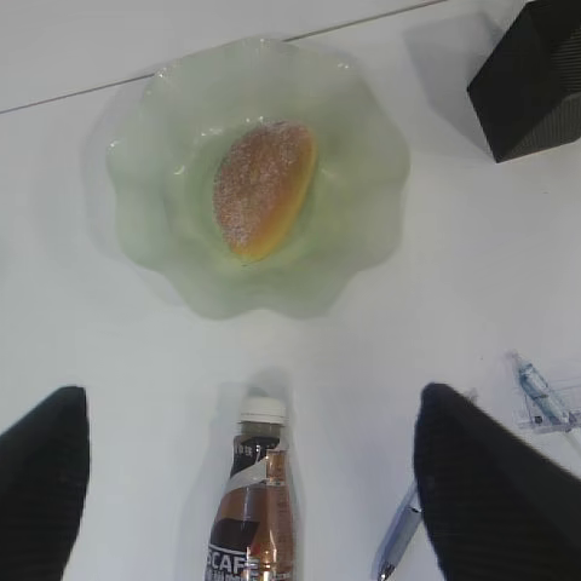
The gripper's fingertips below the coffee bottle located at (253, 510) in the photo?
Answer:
Nope.
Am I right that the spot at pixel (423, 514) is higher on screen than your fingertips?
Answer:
Nope.
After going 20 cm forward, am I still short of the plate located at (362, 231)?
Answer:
Yep.
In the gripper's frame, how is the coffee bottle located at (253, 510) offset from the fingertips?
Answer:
0.4 cm to the right / 20.7 cm down / 20.0 cm forward.
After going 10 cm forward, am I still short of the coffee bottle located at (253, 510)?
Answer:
Yep.
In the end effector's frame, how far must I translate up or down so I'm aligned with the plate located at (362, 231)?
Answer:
6.1 cm down.
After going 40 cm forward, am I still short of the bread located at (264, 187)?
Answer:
Nope.
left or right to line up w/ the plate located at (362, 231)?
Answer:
Right.
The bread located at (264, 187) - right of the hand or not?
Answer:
Yep.
